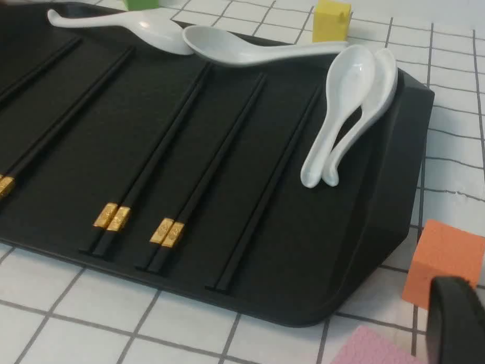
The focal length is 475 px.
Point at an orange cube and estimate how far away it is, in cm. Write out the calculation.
Pixel: (440, 262)
Endpoints: (412, 259), (478, 281)
Size in the image = sqrt((478 - 412)^2 + (281 - 259)^2) = 70 px
Real size ≈ 3.7 cm
Distance = focal length * real size / size in the image = 475 * 3.7 / 70 = 25.1 cm
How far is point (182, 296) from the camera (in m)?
0.272
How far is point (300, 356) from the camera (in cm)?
25.4
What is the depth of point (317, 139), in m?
0.368
